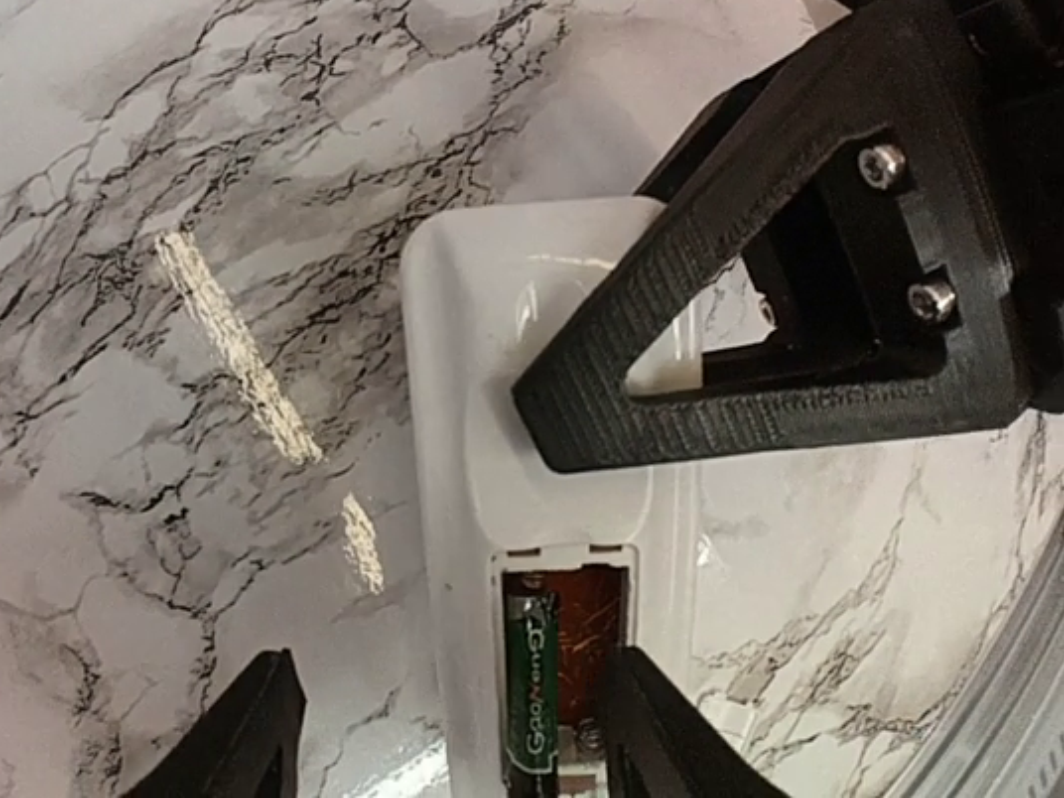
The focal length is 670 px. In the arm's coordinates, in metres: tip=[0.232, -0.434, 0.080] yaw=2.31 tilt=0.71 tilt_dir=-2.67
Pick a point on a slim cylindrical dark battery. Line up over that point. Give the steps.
Slim cylindrical dark battery: pixel (531, 604)
Spot straight below the gripper: (423, 655)
Error right in the image ≈ 0.017 m
Error up in the image ≈ 0.010 m
Image right, in the arm's axes = (cos(yaw), sin(yaw)) = (cos(2.31), sin(2.31)) = (-0.674, 0.739)
Image up, in the arm's axes = (-sin(yaw), cos(yaw)) = (-0.739, -0.674)
Move = error right × image right + error up × image up = 0.017 × (-0.674, 0.739) + 0.010 × (-0.739, -0.674) = (-0.019, 0.006) m
Goal = tip + move = (0.232, -0.434) + (-0.019, 0.006) = (0.213, -0.428) m
Length of the move = √((-0.019)² + 0.006²) = 0.01992 m
Lined up to begin with (within 0.02 m)? 0.01992 < 0.02, so yes
